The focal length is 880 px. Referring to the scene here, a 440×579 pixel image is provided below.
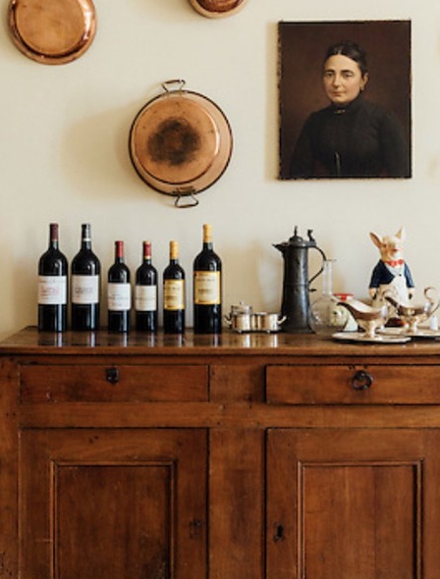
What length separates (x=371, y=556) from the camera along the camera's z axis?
2523 mm

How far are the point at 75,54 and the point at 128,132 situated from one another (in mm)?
320

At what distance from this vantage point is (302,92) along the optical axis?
301 centimetres

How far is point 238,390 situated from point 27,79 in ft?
4.42

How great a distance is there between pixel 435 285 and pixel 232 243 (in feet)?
2.35

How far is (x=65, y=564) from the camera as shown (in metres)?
2.54

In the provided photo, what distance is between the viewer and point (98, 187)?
305cm

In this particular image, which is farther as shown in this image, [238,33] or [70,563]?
[238,33]

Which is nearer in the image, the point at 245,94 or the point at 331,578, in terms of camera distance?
the point at 331,578

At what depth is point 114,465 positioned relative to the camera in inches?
99.6

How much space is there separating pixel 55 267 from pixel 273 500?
1.02 metres

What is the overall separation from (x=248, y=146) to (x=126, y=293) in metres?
0.67

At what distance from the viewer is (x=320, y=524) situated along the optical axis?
253 centimetres

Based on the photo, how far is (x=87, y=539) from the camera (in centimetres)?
254

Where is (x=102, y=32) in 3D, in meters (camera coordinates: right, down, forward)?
(-0.41, -0.89, 3.03)

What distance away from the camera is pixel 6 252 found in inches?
121

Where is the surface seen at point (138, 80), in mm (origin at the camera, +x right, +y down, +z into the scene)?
(-281, -722, 3031)

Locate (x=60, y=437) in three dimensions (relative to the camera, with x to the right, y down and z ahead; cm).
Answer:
(-45, 41, 252)

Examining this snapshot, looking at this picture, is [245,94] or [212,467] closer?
[212,467]

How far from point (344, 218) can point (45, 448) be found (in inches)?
49.6

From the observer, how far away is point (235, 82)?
303cm
